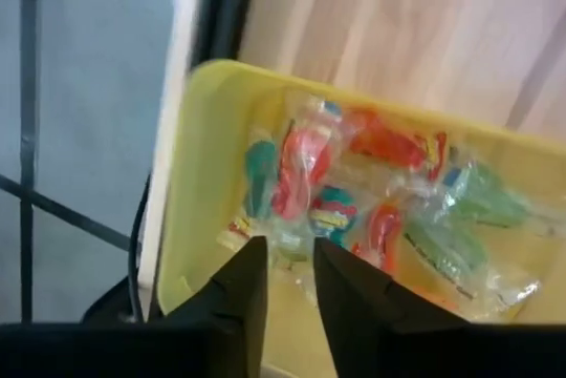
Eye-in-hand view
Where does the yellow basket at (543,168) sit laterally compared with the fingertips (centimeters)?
11.9 centimeters right.

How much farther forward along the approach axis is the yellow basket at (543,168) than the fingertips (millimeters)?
Roughly 52 millimeters.

